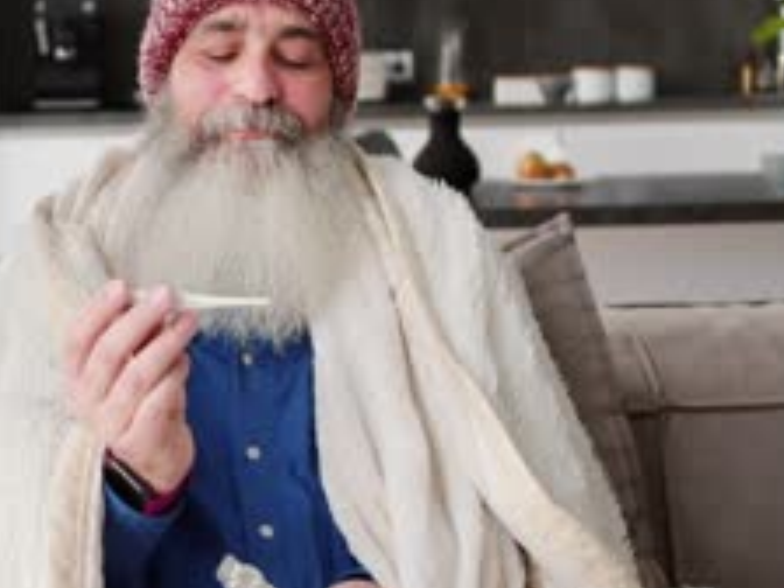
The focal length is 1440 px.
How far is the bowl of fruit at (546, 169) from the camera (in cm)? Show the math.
Edges: (516, 164), (577, 178)
True size: about 13.5 cm
Apparent size = sqrt((577 - 516)^2 + (178 - 164)^2) = 63 px
Distance from the camera = focal length * true size / apparent size = 1440 * 13.5 / 63 = 308.6 cm
